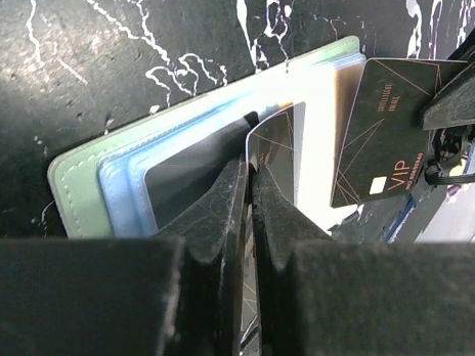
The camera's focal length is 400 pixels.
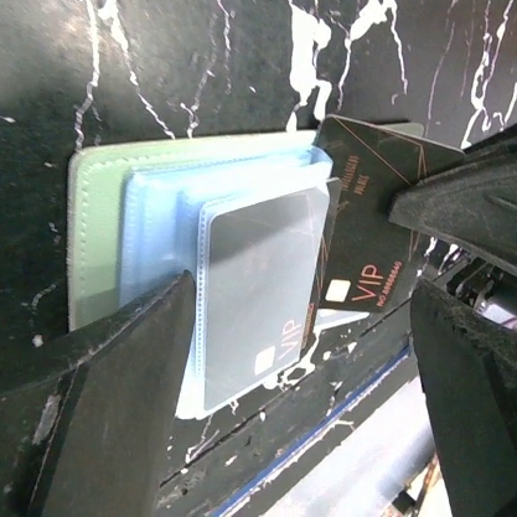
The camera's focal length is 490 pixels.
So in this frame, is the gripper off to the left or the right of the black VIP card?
Left

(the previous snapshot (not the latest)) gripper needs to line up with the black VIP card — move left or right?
Right

